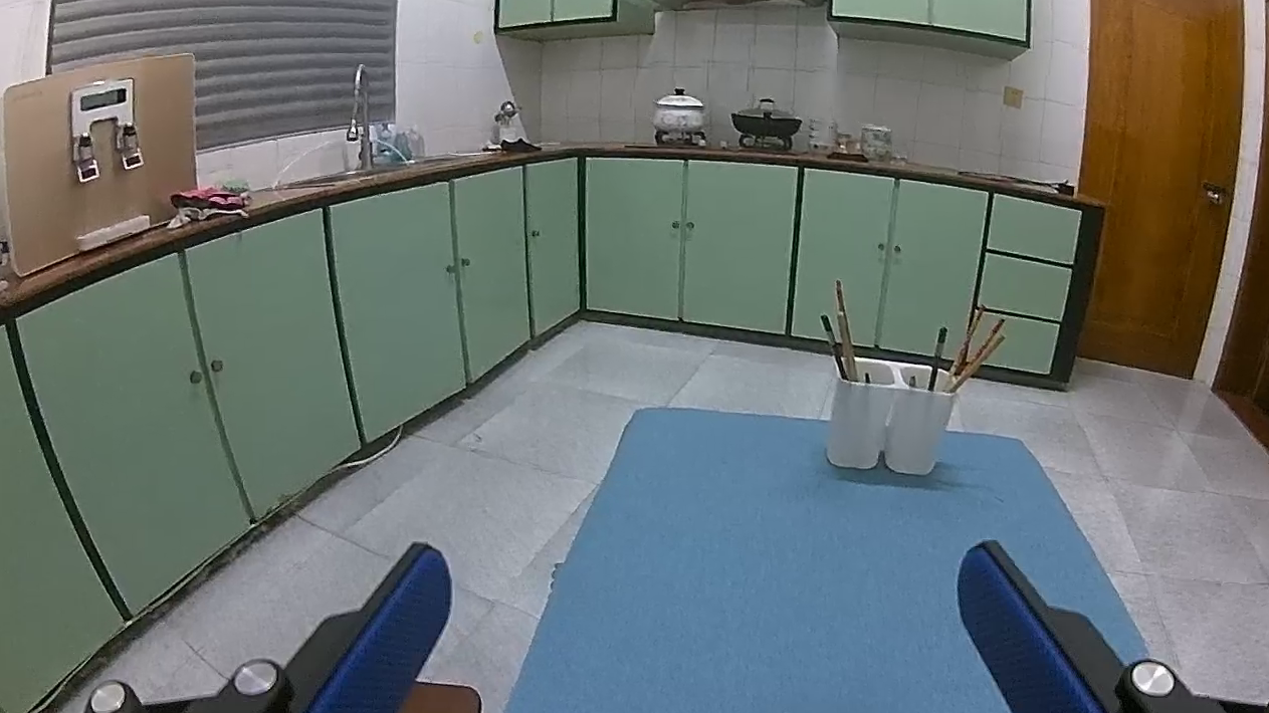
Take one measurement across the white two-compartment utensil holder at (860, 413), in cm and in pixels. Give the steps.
Actual size ≈ 14.1 cm
Opposite edges: (844, 467), (875, 361)
Size in pixels = sqrt((875 - 844)^2 + (467 - 361)^2) = 110 px
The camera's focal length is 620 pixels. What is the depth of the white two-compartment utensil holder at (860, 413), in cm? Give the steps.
Distance from the camera = focal length * actual size / size in pixels = 620 * 14.1 / 110 = 79.5 cm
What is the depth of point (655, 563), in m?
0.593
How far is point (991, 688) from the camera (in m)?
0.440
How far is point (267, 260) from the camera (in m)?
1.164
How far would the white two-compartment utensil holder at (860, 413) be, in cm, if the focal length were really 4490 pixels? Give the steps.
Distance from the camera = focal length * actual size / size in pixels = 4490 * 14.1 / 110 = 575.5 cm
